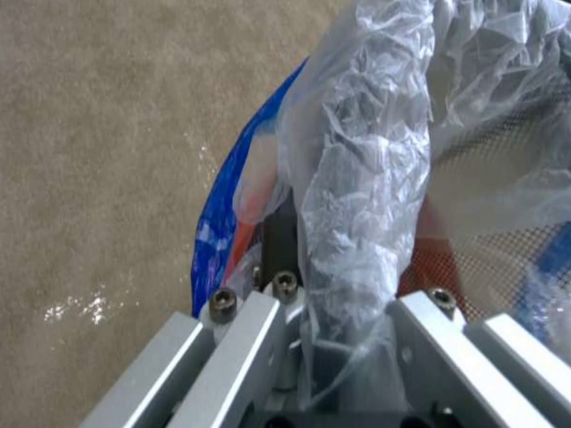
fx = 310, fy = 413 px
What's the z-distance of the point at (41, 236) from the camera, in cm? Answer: The point at (41, 236) sits about 41.8 cm away.
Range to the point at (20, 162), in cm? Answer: The point at (20, 162) sits about 43.6 cm away.
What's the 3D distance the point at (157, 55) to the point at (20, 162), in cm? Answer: About 28.0 cm apart.
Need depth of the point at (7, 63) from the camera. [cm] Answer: Approximately 47.1 cm.
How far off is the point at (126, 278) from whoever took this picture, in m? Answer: It's about 0.451 m away.
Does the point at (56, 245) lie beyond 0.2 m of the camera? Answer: Yes.
